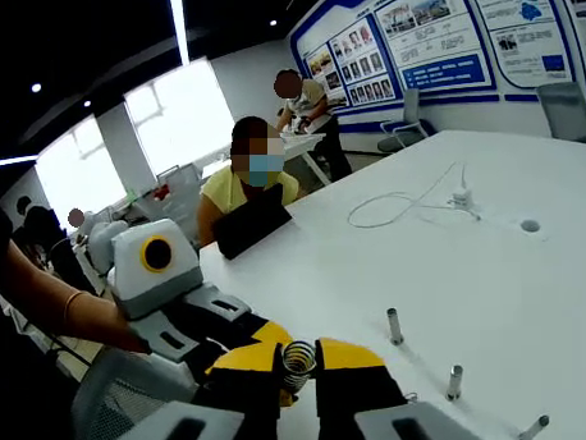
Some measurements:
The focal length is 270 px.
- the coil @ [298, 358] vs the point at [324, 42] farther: the point at [324, 42]
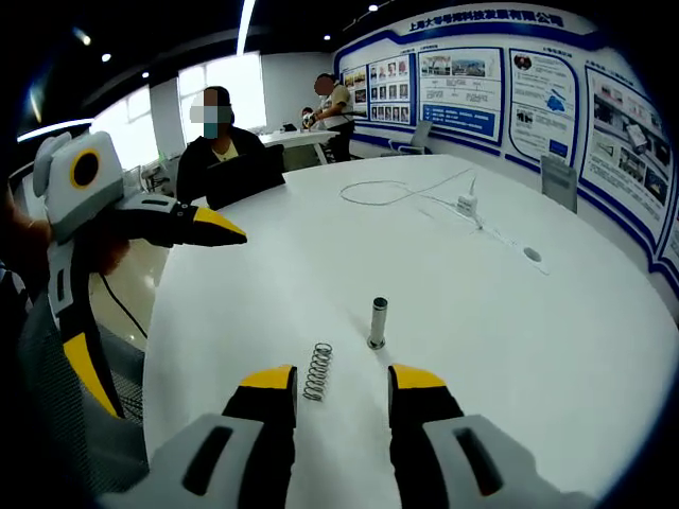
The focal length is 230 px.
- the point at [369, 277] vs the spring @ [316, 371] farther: the point at [369, 277]
